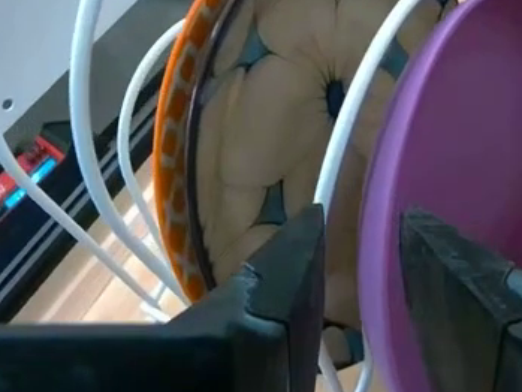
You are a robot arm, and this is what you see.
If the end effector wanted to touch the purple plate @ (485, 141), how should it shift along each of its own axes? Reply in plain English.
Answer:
It's 6.8 centimeters right, 2.3 centimeters down and 11.8 centimeters forward in the gripper's frame.
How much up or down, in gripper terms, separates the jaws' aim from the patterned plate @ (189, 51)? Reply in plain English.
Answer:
Should be 2.8 centimeters up.
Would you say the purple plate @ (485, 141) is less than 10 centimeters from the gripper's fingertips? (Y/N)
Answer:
N.
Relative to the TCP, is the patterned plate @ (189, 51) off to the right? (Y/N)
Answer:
N.
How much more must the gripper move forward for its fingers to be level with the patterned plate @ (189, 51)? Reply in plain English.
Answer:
Still 6.6 centimeters.
